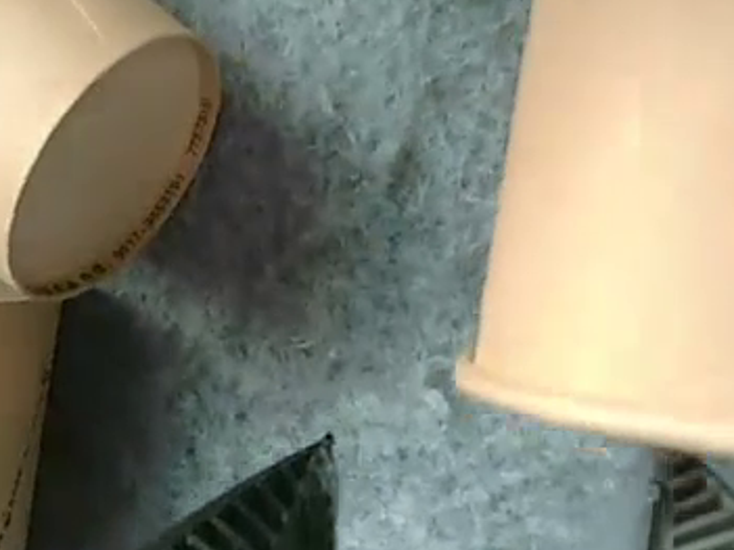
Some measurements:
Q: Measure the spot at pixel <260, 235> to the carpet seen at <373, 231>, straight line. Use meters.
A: My estimate is 0.025 m.
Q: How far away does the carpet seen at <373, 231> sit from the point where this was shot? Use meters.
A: Around 0.177 m.
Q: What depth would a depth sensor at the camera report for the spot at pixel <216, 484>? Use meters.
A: 0.203 m, roughly.
